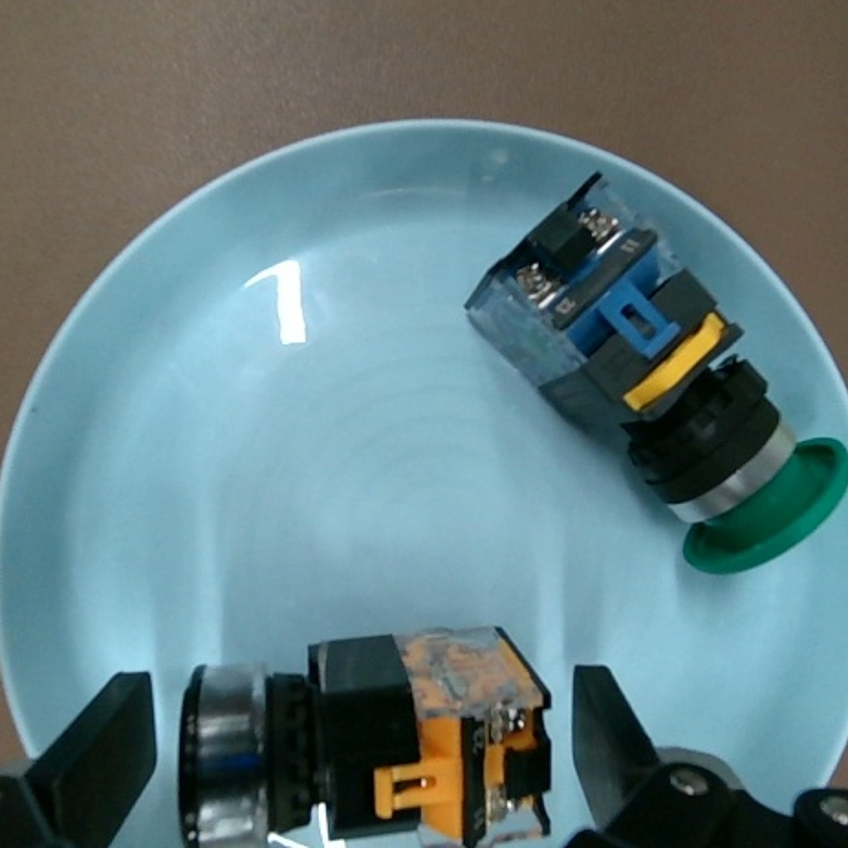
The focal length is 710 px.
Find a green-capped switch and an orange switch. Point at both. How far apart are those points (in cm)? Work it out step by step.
Green-capped switch: at (645, 391), depth ≈ 12.9 cm
Orange switch: at (407, 740), depth ≈ 12.7 cm
Difference across the image ≈ 7.7 cm
Depth difference = 12.9 − 12.7 = 0.2 cm
Straight-line distance = √(difference across the image² + depth difference²) = √(7.7² + 0.2²) = 7.7 cm
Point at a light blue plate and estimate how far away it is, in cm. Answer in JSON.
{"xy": [281, 484], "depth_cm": 16.2}
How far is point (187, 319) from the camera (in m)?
0.159
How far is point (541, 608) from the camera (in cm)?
16.3
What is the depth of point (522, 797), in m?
0.132
